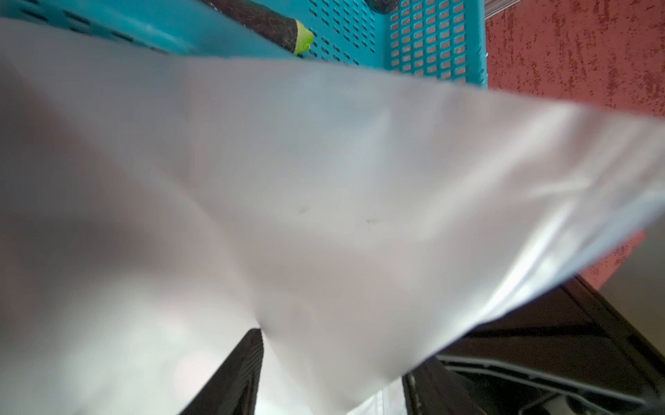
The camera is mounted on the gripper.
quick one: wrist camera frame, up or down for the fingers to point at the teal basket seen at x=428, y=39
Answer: up
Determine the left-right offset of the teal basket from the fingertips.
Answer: right by 11 cm
